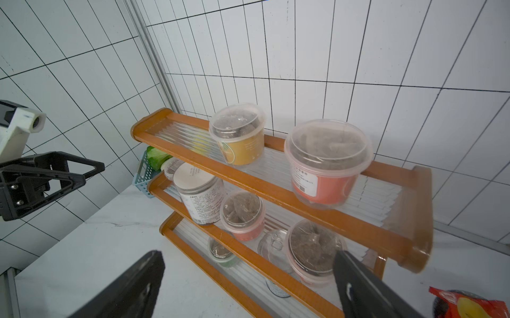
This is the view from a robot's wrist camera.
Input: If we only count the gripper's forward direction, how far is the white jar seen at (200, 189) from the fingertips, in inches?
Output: about 7.3 inches
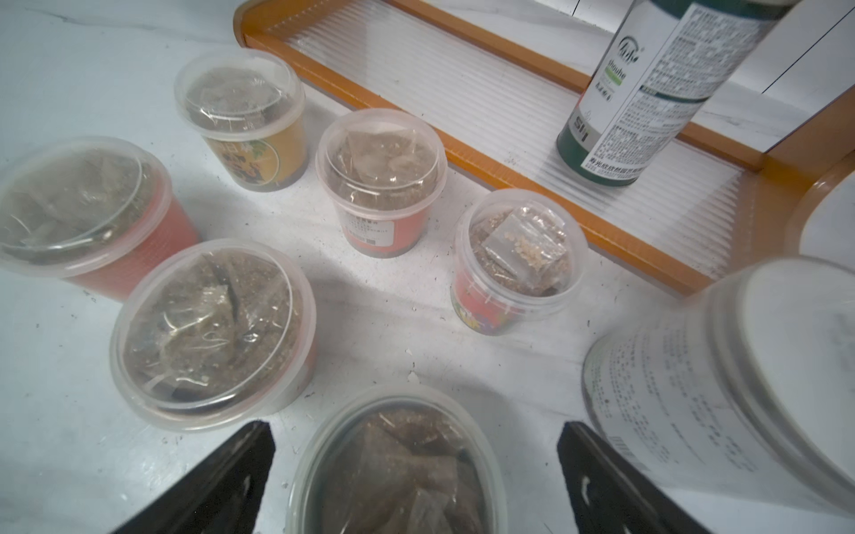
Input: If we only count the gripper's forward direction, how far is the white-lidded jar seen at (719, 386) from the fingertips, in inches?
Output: about 0.8 inches
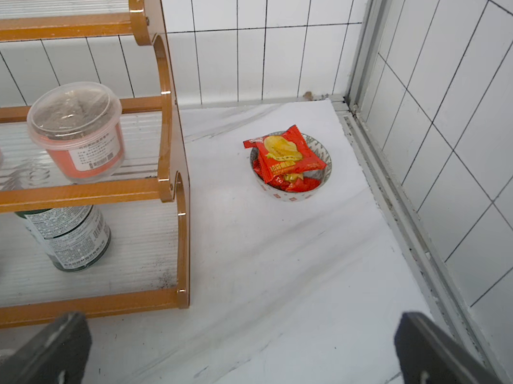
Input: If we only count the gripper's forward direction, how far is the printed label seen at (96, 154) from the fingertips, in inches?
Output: about 7.7 inches
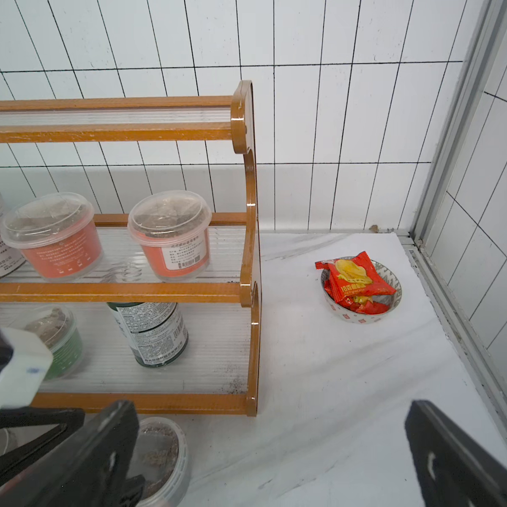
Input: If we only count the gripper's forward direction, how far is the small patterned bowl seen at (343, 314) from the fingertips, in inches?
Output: about 10.5 inches
